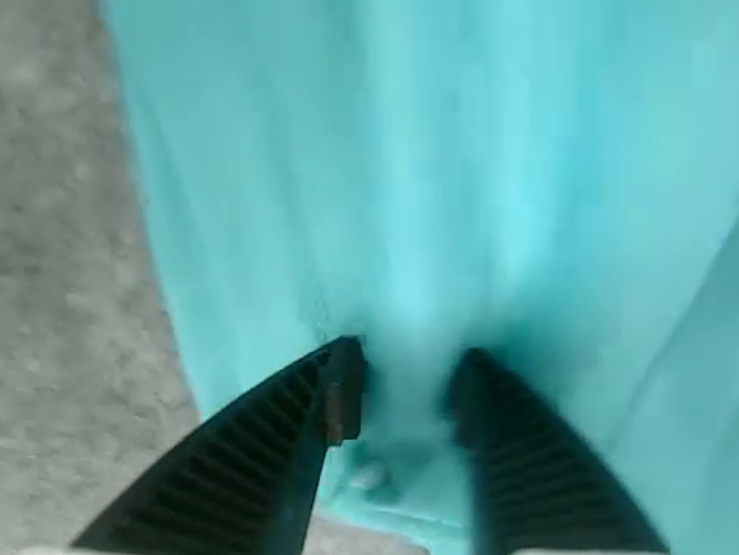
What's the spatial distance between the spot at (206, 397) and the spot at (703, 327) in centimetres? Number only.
9.5

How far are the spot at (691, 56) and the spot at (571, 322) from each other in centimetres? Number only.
4.8

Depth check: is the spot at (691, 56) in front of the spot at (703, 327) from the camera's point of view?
yes

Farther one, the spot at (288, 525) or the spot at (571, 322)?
spot at (571, 322)

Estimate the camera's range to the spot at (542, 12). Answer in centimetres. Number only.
9.2

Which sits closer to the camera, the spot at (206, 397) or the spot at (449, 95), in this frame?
spot at (449, 95)

